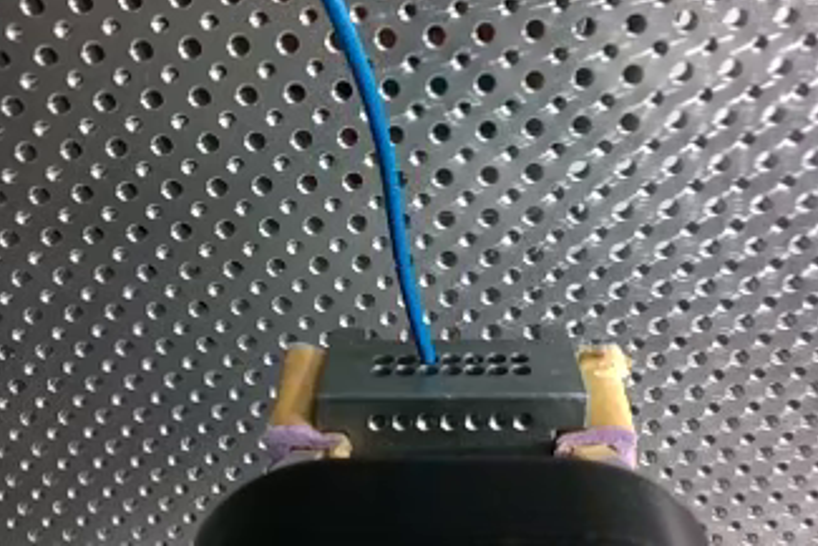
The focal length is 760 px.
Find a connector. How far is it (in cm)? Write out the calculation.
Position in the image: (449, 398)
Endpoints: (310, 391), (582, 391)
Size in pixels = 582 − 310 = 272 px
Actual size ≈ 3.6 cm
Distance = focal length × actual size ÷ size in pixels = 760 × 3.6 ÷ 272 = 10.1 cm
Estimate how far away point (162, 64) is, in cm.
30.8
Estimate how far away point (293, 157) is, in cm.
32.6
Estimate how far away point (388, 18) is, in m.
0.297
